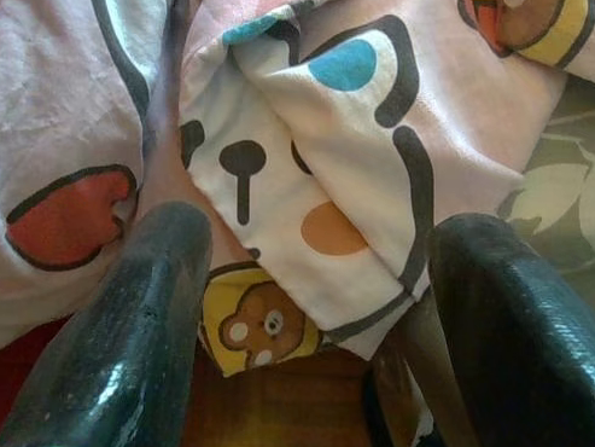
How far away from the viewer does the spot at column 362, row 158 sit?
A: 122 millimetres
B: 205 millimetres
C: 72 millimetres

B

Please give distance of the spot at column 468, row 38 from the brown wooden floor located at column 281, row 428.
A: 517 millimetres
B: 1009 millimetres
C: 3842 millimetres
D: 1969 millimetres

A

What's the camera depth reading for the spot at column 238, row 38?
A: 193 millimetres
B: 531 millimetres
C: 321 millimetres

A

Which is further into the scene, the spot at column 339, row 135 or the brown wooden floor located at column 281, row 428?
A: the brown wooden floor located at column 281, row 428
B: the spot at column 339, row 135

A

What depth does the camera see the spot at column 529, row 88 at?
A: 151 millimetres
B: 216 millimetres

B

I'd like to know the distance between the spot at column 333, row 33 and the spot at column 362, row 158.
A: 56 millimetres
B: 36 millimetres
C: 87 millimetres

A

